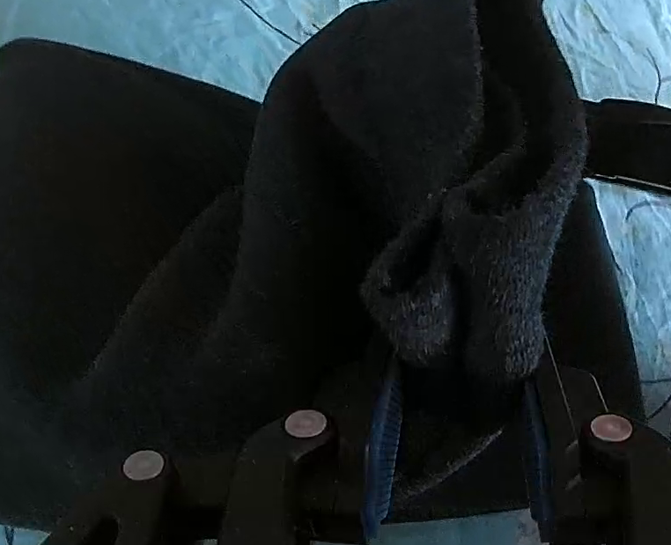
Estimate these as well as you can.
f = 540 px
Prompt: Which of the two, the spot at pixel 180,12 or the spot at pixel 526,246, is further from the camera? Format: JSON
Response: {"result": "spot at pixel 180,12"}

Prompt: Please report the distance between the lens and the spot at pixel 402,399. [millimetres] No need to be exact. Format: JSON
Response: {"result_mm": 103}

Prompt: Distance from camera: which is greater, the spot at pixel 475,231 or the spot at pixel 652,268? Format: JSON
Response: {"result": "spot at pixel 652,268"}

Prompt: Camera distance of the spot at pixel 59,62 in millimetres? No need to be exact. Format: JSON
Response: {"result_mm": 173}

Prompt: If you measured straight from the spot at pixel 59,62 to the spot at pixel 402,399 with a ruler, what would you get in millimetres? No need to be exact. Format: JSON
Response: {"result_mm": 168}

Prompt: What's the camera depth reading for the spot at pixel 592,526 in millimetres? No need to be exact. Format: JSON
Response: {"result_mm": 65}

